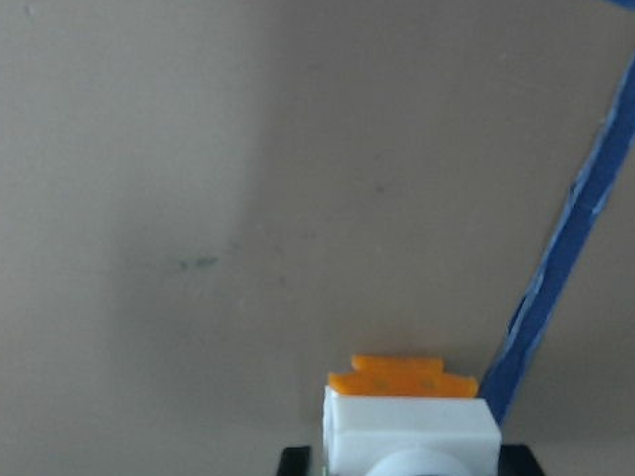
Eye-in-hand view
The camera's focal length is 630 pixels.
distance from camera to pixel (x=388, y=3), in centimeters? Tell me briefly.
The distance between the lens and pixel (x=388, y=3) is 13.5 cm.
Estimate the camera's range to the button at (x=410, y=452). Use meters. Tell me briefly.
From where the picture was taken, the button at (x=410, y=452) is about 0.130 m away.
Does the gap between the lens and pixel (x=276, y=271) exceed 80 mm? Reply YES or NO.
YES
